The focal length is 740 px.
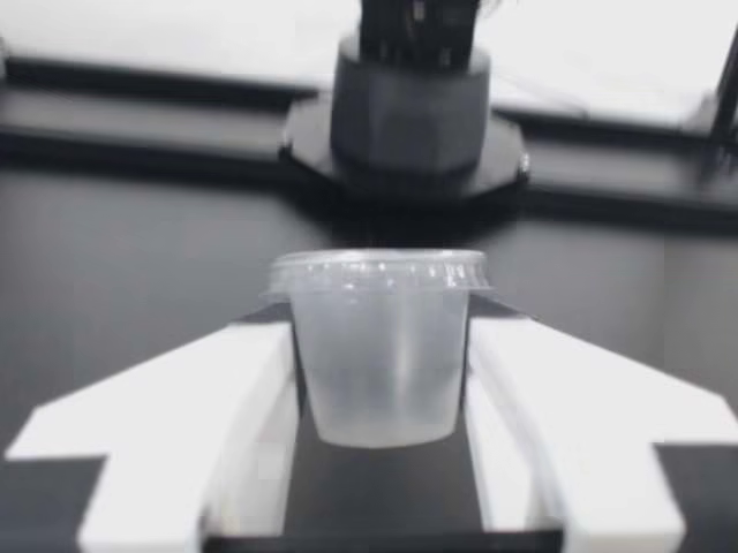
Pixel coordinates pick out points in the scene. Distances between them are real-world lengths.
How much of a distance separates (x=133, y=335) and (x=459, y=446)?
0.604 ft

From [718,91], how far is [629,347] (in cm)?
39.9

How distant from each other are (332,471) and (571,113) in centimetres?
50.7

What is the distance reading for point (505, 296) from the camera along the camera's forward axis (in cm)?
46.2

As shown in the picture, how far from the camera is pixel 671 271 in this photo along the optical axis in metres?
0.508

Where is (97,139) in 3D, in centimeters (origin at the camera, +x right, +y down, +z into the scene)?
(-22.8, -10.3, 57.0)

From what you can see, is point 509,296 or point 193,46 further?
point 193,46

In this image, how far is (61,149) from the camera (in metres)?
0.570

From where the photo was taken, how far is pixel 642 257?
52.1 centimetres

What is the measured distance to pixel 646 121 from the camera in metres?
0.722

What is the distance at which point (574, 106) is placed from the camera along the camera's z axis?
0.776 m

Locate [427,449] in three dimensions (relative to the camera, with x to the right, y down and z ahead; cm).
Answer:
(1.7, 8.3, 34.6)

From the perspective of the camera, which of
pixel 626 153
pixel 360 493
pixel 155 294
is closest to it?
pixel 360 493

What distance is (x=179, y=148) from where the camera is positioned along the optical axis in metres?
0.573

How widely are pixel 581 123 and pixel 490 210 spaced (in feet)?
0.681

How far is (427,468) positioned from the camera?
1.098 feet

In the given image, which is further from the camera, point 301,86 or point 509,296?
point 301,86

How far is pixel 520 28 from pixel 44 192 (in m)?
0.675

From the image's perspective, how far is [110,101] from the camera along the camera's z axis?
26.84 inches

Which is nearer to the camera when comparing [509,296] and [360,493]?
[360,493]

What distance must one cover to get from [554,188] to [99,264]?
337 mm

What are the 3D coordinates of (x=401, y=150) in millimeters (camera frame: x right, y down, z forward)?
(7, -91, 546)

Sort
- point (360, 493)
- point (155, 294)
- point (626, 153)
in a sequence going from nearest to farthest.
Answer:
point (360, 493) < point (155, 294) < point (626, 153)
